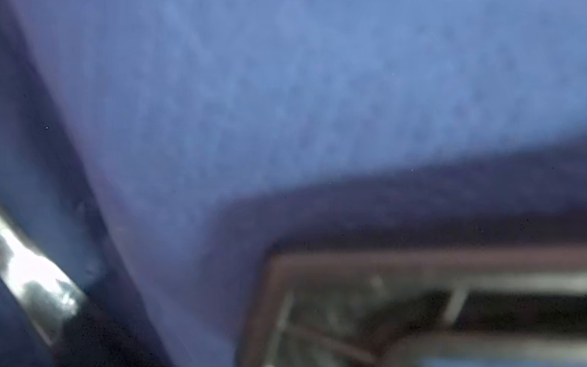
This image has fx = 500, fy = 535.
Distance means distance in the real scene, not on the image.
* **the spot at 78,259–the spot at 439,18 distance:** 3 inches.
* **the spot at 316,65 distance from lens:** 2 inches.
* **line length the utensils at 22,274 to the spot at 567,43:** 3 inches.
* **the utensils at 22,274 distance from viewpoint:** 3 inches.
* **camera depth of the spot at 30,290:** 3 inches.
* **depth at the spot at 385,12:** 2 inches.
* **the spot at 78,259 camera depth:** 3 inches.
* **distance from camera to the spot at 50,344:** 3 inches.
